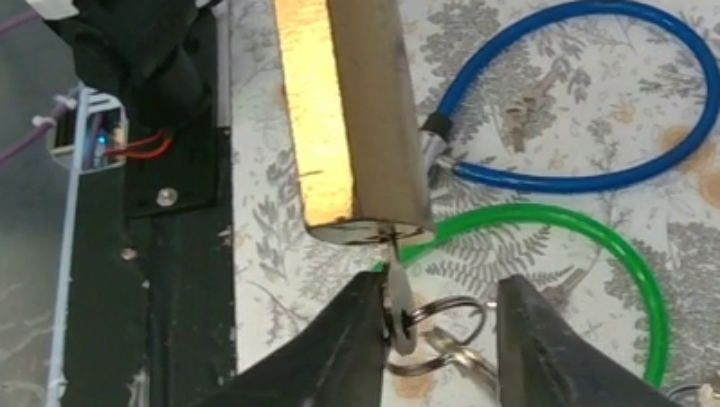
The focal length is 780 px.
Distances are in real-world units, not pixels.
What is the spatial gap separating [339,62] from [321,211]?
0.074ft

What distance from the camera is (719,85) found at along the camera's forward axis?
555 millimetres

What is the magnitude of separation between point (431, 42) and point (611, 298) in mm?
260

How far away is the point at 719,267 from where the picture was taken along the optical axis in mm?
495

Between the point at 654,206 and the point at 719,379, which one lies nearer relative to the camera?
the point at 719,379

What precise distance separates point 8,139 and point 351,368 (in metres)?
0.640

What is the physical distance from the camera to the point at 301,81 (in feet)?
0.387

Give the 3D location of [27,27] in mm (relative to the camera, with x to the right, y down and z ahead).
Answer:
(-296, -158, 732)

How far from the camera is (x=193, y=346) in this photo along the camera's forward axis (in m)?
0.545

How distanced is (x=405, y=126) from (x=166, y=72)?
1.584 feet

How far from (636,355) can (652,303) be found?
35 millimetres

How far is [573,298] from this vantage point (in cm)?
50.6

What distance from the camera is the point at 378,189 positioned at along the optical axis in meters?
0.120

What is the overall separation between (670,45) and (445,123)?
0.192 metres

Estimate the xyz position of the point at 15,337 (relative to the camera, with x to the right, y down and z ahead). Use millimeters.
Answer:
(-239, 94, 575)

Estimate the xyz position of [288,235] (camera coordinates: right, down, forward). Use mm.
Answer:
(-49, 23, 574)

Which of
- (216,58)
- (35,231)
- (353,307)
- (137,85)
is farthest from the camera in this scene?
(216,58)

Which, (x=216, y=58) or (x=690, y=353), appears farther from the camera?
(x=216, y=58)

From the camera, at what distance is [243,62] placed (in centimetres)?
66.5

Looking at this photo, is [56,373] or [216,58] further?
[216,58]

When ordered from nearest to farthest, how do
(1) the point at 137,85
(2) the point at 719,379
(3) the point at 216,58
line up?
(2) the point at 719,379, (1) the point at 137,85, (3) the point at 216,58

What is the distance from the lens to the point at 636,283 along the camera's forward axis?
49.7 centimetres

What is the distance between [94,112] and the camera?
666 millimetres
